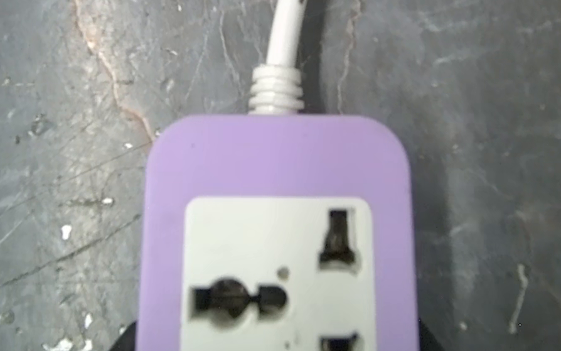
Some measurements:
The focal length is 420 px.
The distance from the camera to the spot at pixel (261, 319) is 0.077 m.
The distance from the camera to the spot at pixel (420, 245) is 0.111 m.
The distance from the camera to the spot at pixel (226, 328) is 0.077 m.
